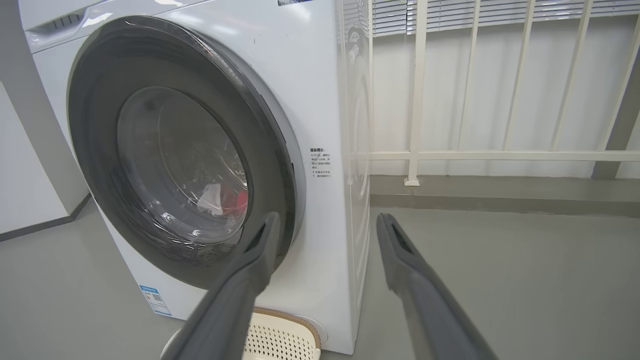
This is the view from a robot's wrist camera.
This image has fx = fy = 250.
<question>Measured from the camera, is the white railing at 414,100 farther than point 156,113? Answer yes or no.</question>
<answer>Yes.</answer>
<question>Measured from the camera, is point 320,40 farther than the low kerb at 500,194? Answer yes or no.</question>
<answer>No.</answer>
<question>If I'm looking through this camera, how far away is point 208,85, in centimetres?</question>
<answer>34.0 centimetres.</answer>
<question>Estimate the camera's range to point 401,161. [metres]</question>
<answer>1.408 metres.</answer>
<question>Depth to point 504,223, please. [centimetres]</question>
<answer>105.7 centimetres.</answer>
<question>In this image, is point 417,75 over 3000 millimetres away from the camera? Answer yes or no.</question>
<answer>No.</answer>
